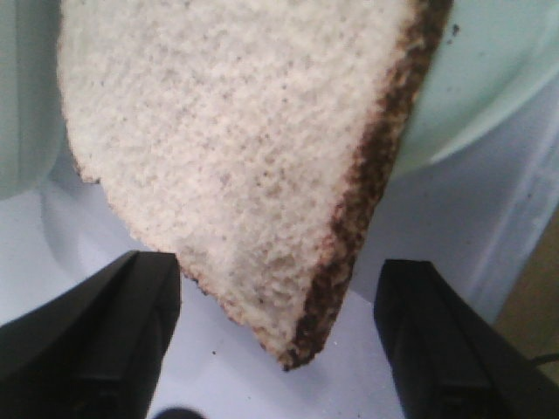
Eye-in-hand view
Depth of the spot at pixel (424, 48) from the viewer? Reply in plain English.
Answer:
The spot at pixel (424, 48) sits about 9.2 cm away.
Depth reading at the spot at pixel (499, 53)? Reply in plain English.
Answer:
Somewhere near 10.6 cm.
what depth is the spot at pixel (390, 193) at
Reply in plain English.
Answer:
Estimated at 13.8 cm.
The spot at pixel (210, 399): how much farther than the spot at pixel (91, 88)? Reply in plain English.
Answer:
It's 5.9 cm farther away.
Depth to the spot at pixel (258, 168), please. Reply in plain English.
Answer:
Around 12.0 cm.
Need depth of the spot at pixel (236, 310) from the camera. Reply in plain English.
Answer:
It's roughly 13.3 cm from the lens.
